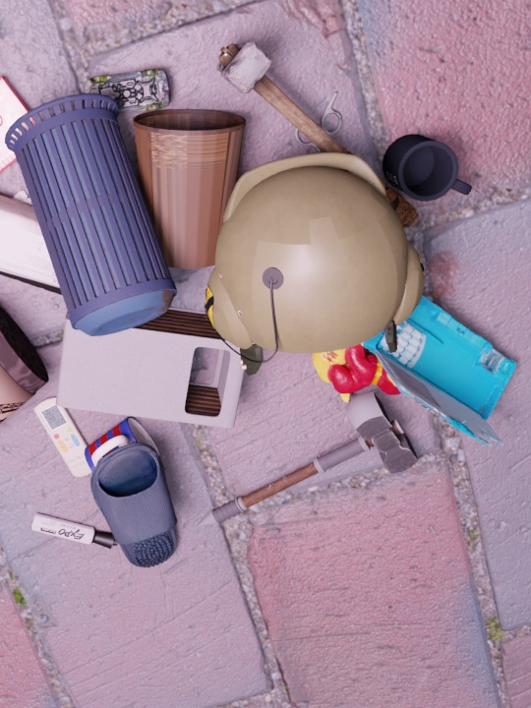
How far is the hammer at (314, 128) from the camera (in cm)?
107.9
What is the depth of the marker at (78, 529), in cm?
130.3
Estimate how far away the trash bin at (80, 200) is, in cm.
104.4
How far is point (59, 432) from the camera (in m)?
1.247
